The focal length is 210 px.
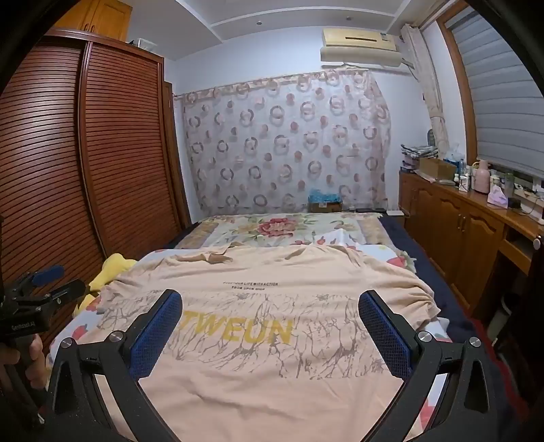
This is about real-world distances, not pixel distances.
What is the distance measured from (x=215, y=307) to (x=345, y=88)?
222.5 cm

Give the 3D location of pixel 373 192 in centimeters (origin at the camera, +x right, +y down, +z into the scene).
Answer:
(107.4, -41.5, 201.1)

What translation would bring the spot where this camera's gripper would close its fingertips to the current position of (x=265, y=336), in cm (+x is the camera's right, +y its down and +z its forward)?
(-1.0, 10.9, 13.9)

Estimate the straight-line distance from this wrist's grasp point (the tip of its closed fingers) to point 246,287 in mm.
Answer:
269

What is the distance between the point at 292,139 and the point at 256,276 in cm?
189.4

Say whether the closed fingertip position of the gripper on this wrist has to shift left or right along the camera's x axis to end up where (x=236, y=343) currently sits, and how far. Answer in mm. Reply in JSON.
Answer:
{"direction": "left", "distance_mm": 49}

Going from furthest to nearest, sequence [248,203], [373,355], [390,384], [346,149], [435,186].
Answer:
[248,203], [346,149], [435,186], [373,355], [390,384]

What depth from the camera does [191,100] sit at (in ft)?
6.350

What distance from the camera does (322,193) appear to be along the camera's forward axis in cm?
212.6

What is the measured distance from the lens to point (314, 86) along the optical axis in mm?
1723

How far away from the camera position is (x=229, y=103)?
1.914 metres

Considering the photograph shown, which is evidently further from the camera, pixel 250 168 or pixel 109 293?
pixel 250 168

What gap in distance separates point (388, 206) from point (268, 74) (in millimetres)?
1911

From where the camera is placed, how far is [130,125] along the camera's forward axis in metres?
0.903

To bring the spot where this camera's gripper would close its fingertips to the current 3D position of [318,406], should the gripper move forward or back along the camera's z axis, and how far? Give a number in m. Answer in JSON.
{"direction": "forward", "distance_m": 0.031}

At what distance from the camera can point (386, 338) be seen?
0.073 metres

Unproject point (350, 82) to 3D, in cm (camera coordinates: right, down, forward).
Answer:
(79.7, -151.8, 162.8)

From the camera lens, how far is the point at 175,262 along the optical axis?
0.490 m

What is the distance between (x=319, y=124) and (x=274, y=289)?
1981mm

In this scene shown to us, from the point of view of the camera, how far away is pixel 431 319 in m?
0.235

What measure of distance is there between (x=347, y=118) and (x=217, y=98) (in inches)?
54.35

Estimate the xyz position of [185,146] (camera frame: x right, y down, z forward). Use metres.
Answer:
(-0.990, -0.992, 2.151)

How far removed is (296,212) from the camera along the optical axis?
226.2 centimetres

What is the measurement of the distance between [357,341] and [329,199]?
189.0cm

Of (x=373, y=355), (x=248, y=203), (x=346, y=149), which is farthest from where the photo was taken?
(x=248, y=203)

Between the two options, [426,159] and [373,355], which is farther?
[426,159]

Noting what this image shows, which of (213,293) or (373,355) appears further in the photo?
(213,293)
